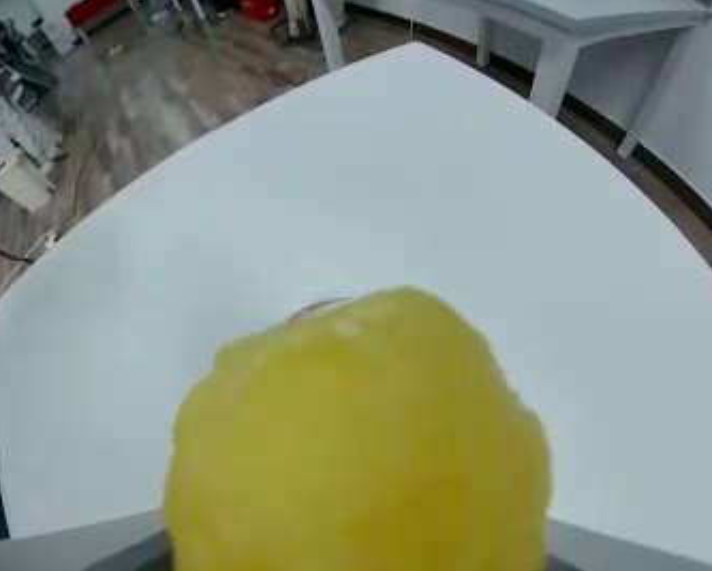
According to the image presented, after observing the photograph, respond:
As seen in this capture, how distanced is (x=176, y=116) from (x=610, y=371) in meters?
2.504

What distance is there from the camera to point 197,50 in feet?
7.859

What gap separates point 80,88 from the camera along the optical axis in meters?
2.712

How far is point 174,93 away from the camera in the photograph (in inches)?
81.93

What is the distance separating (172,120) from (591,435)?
2.523 m

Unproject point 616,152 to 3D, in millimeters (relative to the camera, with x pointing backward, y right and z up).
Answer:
(-1304, 1238, 669)

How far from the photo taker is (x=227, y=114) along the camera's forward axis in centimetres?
178.9

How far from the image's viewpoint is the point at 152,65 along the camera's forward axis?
246.0 centimetres

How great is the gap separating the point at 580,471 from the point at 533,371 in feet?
0.431

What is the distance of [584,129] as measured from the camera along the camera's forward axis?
1.392 m

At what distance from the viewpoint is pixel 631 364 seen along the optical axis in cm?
33.4

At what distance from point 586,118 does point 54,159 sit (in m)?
3.696

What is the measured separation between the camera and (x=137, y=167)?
1.734m

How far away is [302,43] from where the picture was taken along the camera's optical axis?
6.895 feet

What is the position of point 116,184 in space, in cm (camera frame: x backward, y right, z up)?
(-171.1, -146.3, 67.1)

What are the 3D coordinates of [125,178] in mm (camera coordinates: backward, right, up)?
(-1719, -1403, 705)
